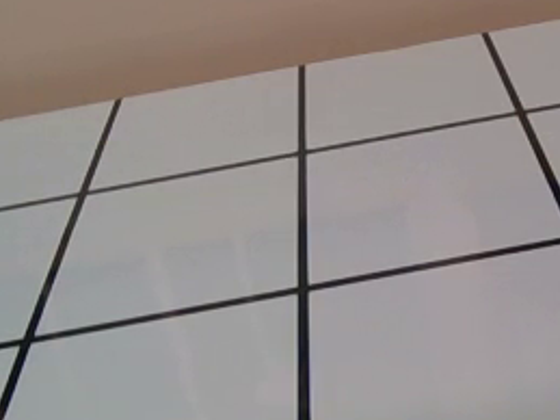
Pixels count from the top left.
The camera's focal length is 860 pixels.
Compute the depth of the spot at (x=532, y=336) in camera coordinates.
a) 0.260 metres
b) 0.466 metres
a
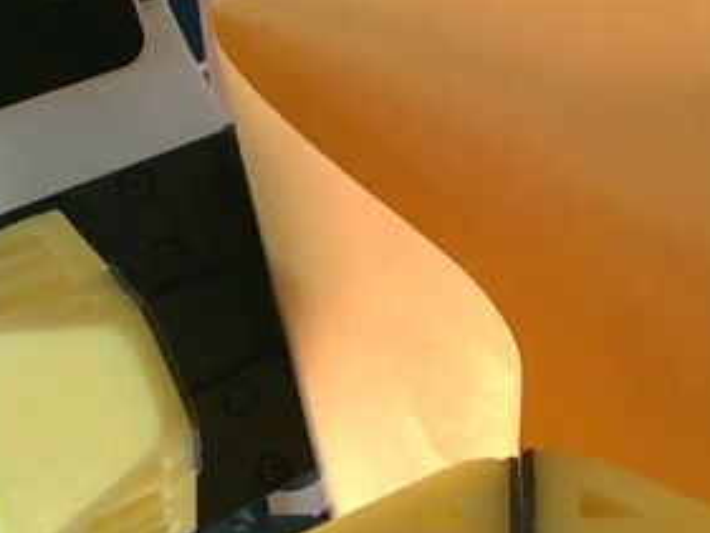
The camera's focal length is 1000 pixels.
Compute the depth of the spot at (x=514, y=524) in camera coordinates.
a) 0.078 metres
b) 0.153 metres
a
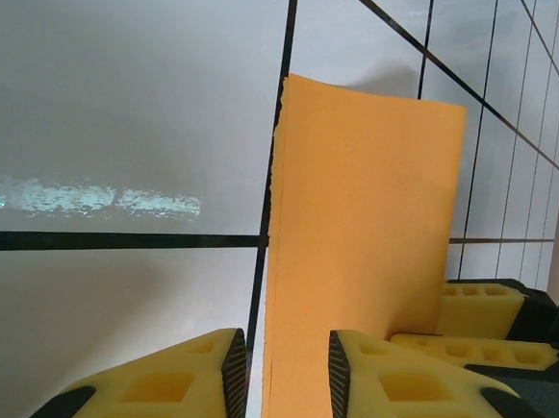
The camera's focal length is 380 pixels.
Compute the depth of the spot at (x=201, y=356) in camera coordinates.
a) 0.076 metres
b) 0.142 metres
a
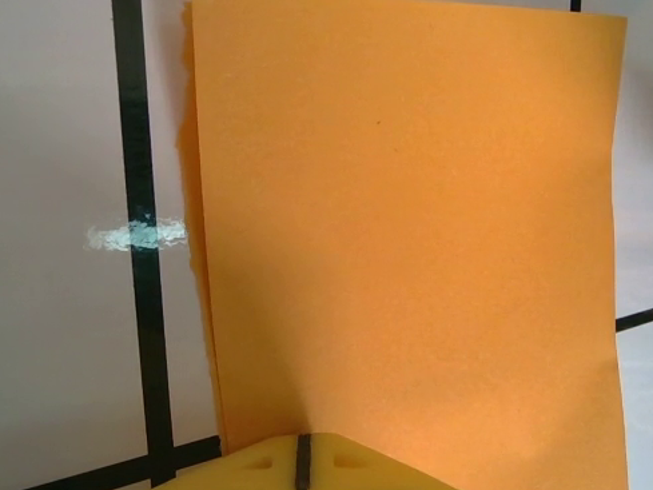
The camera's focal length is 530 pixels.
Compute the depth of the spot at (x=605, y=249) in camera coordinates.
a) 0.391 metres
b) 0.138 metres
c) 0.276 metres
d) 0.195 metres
b
